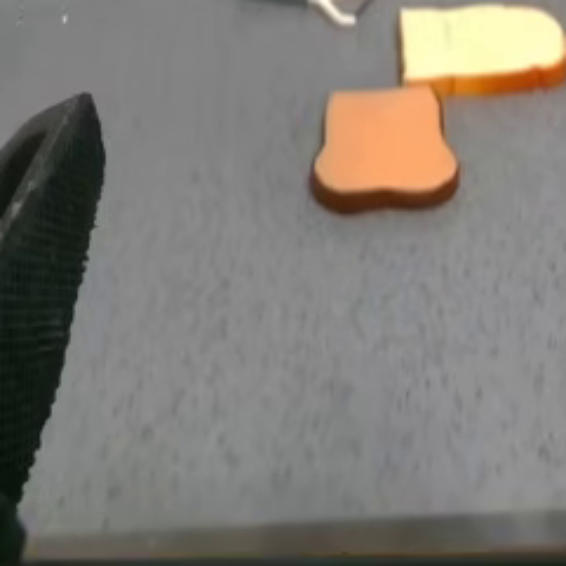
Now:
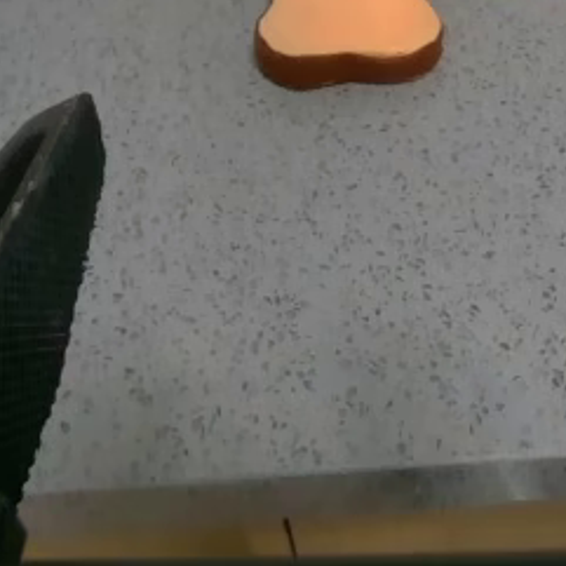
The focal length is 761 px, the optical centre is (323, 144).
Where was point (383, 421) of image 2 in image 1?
[411, 480]
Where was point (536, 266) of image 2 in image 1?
[529, 362]
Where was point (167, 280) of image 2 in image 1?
[248, 370]
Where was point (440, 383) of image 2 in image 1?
[453, 452]
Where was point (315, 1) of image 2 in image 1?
[359, 143]
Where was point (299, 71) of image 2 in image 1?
[346, 201]
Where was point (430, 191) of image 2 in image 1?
[448, 301]
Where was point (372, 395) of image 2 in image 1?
[402, 460]
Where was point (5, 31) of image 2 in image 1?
[112, 163]
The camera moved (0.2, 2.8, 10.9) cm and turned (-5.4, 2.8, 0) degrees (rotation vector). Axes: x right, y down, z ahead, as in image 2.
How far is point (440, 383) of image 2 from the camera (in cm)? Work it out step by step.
Match in image 1: (453, 452)
Lens distortion: small
Without the rotation = (453, 452) rotated by (5.4, -2.8, 0) degrees = (411, 370)
Disparity in x = 411 - 440 = -29 px
Pixels from centre = 411 - 323 = 88 px
Depth = (focal length · move right - pixels from centre · move ahead) / disparity = (761 · 0.2 - 88 · 10.9) / (-29) = (152.2 - 959.2) / (-29) = -807 / (-29) = 27.8 cm
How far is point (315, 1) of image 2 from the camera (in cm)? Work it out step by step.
Match in image 1: (359, 143)
Lens distortion: small
Without the rotation = (359, 143) rotated by (5.4, -2.8, 0) degrees = (322, 71)
Disparity in y = 71 - 1 = 70 px
Pixels from centre = 71 - 144 = -73 px
Depth = (focal length · move down - pixels from centre · move ahead) / disparity = (761 · 2.8 - (-73) · 10.9) / 70 = (2130.8 - (-795.7)) / 70 = 2926.5 / 70 = 41.8 cm
